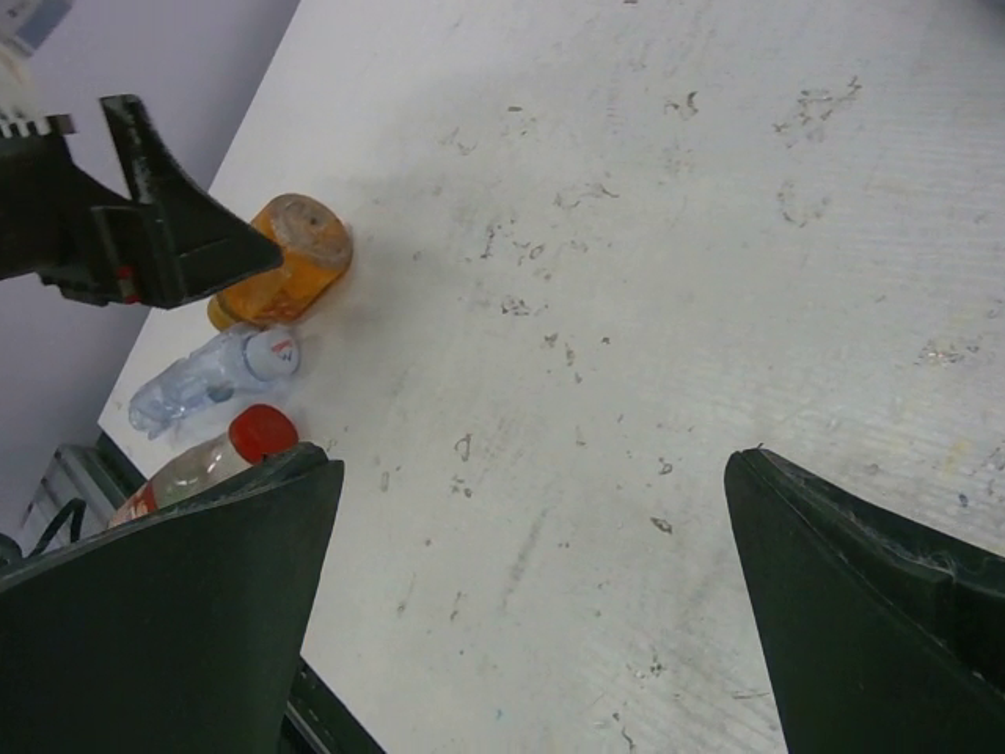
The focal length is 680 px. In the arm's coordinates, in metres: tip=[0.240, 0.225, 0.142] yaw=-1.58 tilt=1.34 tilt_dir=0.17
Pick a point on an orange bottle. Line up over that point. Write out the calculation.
Orange bottle: pixel (269, 299)
Spot straight below the gripper: (758, 545)
Gap right in the image ≈ -0.300 m
Gap up in the image ≈ 0.187 m
Image right, in the arm's axes = (cos(yaw), sin(yaw)) = (cos(-1.58), sin(-1.58)) = (-0.009, -1.000)
Image up, in the arm's axes = (-sin(yaw), cos(yaw)) = (1.000, -0.009)
Move = gap right * image right + gap up * image up = -0.300 * (-0.009, -1.000) + 0.187 * (1.000, -0.009) = (0.190, 0.298) m
Goal = tip + move = (0.240, 0.225) + (0.190, 0.298) = (0.430, 0.523) m
Length of the move = sqrt(0.190^2 + 0.298^2) = 0.353 m
Lined up before moving (within 0.02 m)? 0.353 >= 0.02, so no
